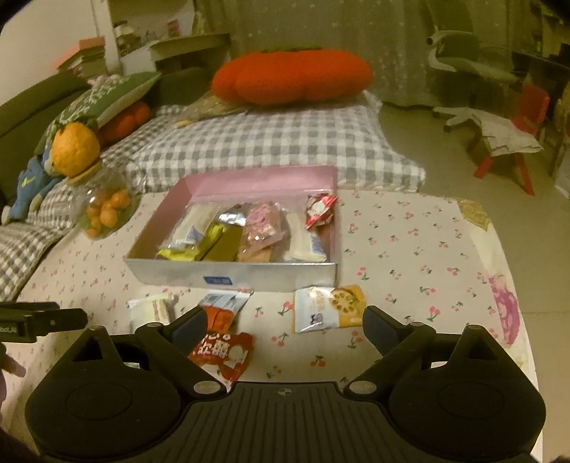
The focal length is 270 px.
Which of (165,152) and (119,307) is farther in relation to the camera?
(165,152)

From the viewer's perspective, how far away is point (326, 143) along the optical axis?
0.407 metres

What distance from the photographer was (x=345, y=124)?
1.422ft

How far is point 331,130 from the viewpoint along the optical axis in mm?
420

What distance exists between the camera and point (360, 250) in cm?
31.4

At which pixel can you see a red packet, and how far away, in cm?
[222, 354], 20.6 cm

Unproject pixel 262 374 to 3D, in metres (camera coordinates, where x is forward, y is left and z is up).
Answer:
(0.218, 0.021, -0.115)

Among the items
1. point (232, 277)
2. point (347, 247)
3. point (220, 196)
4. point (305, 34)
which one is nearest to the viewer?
point (232, 277)

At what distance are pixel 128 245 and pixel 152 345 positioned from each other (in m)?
0.381

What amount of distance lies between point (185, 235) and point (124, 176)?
28.7 centimetres

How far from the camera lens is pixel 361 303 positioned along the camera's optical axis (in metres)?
0.251

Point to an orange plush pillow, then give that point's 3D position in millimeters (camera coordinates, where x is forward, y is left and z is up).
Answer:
[291, 76], at (430, -11, 321)

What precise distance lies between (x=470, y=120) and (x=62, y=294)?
2.121 m

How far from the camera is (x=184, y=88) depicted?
770 millimetres

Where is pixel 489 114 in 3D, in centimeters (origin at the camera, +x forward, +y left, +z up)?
(86.3, -96.2, 62.0)

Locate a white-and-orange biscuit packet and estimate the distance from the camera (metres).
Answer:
(330,307), 0.245 metres

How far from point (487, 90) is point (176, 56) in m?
2.234

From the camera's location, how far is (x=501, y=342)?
193mm

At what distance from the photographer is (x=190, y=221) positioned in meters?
0.314

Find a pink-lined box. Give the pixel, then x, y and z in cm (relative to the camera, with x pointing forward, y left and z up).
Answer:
(228, 277), at (27.5, 6.1, -3.3)

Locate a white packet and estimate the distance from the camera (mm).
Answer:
[151, 310], 261 mm

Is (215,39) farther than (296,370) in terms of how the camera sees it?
Yes

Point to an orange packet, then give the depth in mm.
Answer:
(222, 310), 246 mm
